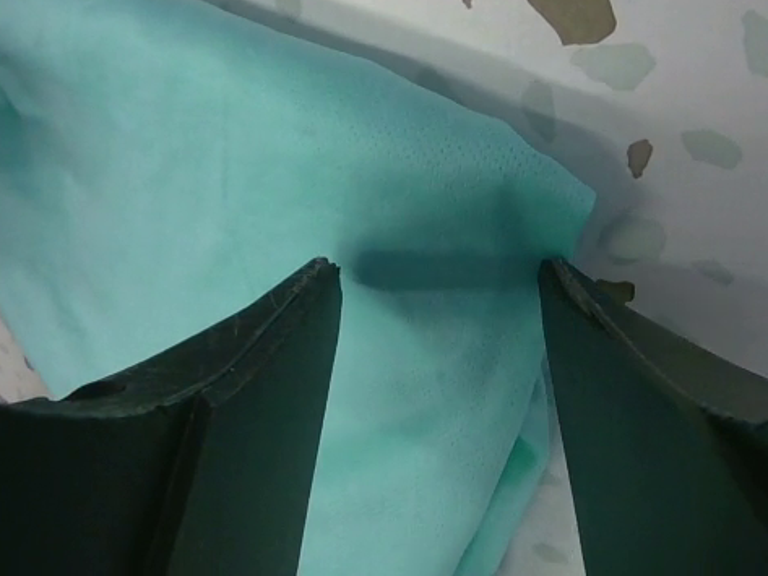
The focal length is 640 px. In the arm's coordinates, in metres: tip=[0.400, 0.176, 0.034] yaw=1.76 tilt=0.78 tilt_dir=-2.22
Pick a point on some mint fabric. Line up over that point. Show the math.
Mint fabric: at (172, 150)
Spot straight below the gripper: (437, 273)
Gap right in the image ≈ -0.087 m
Gap up in the image ≈ 0.019 m
Image right, in the arm's axes = (cos(yaw), sin(yaw)) = (cos(1.76), sin(1.76)) = (-0.188, 0.982)
Image up, in the arm's axes = (-sin(yaw), cos(yaw)) = (-0.982, -0.188)
Move = gap right × image right + gap up × image up = -0.087 × (-0.188, 0.982) + 0.019 × (-0.982, -0.188) = (-0.002, -0.089) m
Goal = tip + move = (0.400, 0.176) + (-0.002, -0.089) = (0.398, 0.087) m
Length of the move = √((-0.002)² + (-0.089)²) = 0.089 m
Already lined up (within 0.02 m)? 0.089 ≥ 0.02, so no
